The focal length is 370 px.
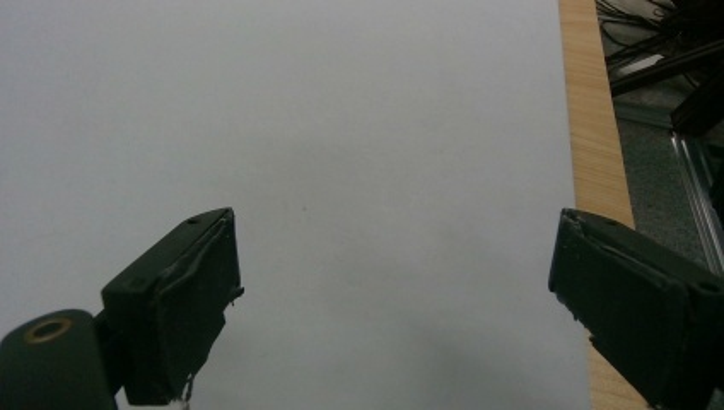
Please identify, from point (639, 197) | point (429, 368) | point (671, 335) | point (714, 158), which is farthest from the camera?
point (714, 158)

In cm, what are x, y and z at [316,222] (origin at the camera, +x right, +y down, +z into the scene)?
(-1.8, 0.8, 15.2)

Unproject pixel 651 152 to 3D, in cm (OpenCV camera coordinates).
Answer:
(80.9, -14.4, 102.7)

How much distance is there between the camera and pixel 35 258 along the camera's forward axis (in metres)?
0.136

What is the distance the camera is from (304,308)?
133mm

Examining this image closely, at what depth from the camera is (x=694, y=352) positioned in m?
0.060

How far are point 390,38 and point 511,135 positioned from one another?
0.096m

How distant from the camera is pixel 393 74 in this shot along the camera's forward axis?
0.207m

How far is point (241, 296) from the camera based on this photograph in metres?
0.134

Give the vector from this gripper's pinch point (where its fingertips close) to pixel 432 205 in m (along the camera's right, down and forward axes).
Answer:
(0.022, -0.006, 0.049)

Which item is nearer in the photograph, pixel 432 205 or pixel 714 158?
pixel 432 205

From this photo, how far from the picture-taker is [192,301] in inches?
2.70

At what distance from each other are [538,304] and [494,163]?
6.9cm

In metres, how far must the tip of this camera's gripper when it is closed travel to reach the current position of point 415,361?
0.050

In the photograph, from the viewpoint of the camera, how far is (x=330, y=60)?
209 millimetres

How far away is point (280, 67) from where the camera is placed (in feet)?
0.664

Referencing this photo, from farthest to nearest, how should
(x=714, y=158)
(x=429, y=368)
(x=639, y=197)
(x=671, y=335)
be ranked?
(x=714, y=158), (x=639, y=197), (x=429, y=368), (x=671, y=335)

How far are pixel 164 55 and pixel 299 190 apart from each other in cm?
11.8

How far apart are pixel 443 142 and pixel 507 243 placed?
5.8 cm

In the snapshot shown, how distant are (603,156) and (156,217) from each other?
227 millimetres

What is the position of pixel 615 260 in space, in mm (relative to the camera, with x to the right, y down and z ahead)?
(50, 11, 72)

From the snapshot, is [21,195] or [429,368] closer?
[429,368]

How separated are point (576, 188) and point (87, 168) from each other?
23.1 cm

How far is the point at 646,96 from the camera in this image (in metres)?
1.149

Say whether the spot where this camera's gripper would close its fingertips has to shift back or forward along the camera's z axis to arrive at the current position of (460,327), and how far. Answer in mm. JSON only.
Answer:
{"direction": "forward", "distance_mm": 21}

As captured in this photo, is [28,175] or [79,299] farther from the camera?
[28,175]

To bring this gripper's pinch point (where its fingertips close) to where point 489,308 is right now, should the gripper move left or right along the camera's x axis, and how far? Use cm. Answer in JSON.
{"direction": "right", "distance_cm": 3.9}
